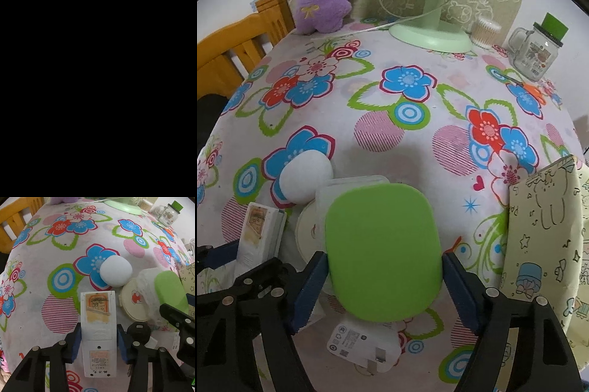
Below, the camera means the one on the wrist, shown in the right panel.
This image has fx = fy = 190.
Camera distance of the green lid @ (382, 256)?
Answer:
0.109 meters.
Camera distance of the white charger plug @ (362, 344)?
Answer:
0.089 meters.
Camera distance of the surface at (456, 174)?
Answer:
0.183 meters.
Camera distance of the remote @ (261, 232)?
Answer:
0.128 meters.
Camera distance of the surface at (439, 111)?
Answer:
0.206 meters.
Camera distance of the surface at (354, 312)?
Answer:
0.100 meters.
